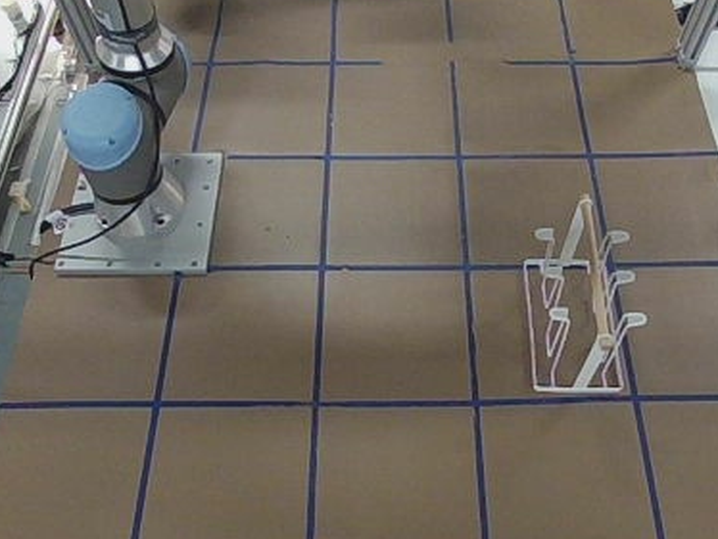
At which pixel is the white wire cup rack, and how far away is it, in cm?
(576, 338), 111.5 cm
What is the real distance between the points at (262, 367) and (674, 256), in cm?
70.2
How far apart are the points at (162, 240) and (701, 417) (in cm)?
89.8
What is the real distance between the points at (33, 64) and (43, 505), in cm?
188.5
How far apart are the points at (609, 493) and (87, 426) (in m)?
0.76
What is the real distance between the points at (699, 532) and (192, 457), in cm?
71.5
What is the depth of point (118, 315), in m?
1.14
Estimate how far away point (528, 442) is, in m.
1.03
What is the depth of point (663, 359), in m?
1.09
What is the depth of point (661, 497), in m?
0.99
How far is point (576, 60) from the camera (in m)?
1.42
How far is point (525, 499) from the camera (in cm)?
99.3
